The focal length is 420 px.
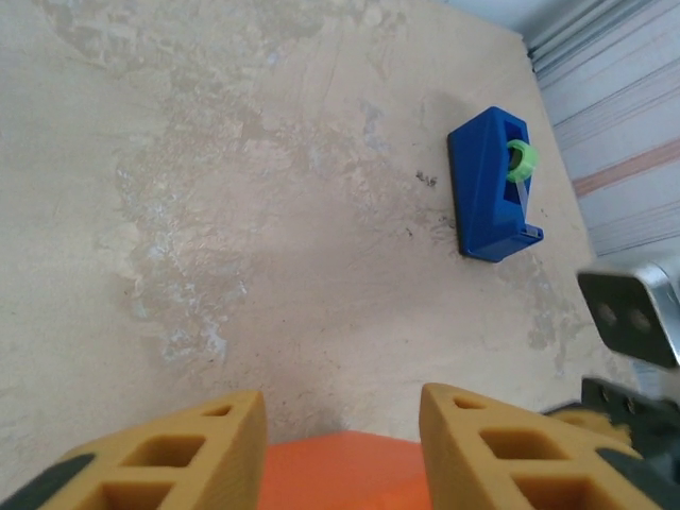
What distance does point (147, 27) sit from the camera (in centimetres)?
31.8

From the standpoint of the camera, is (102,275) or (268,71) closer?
(102,275)

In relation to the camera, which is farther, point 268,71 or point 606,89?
point 606,89

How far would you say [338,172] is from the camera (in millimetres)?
382

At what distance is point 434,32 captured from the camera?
21.17 inches

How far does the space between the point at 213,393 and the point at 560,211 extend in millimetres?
532

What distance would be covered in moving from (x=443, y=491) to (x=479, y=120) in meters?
0.437

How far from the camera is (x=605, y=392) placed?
19.5 cm

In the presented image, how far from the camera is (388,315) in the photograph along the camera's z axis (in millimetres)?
367

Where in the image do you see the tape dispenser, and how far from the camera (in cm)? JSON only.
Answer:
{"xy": [491, 186], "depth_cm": 42.2}

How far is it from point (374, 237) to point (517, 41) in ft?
1.666

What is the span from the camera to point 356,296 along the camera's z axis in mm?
354

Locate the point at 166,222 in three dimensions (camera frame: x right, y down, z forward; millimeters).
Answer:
(-117, -20, 285)

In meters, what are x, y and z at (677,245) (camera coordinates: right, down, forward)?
(0.498, -0.009, 0.597)

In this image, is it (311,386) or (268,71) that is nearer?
(311,386)

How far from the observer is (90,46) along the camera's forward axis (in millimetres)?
290

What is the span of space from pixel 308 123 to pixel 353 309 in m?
0.173

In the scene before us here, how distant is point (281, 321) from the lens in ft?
1.019
